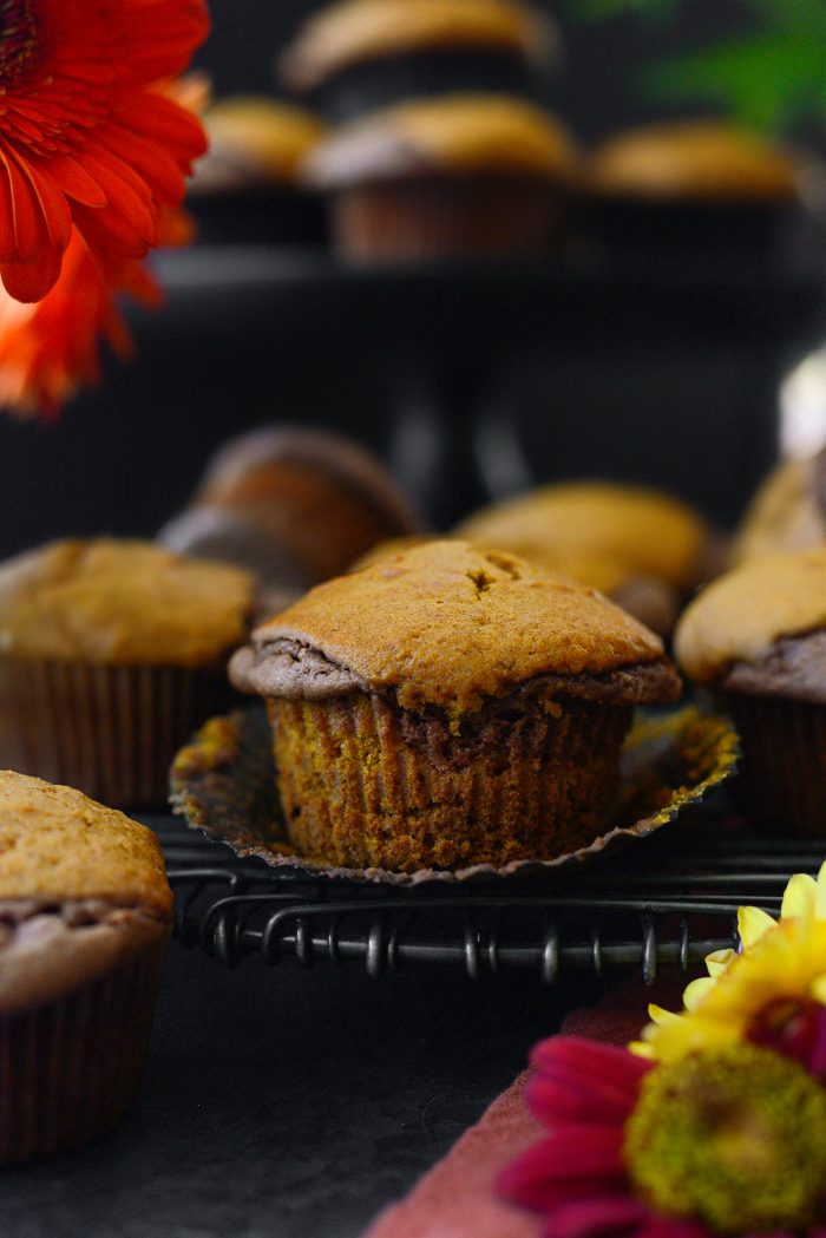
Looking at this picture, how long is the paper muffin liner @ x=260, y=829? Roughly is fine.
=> 10 centimetres
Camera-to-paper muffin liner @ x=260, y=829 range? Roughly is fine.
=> 34 centimetres
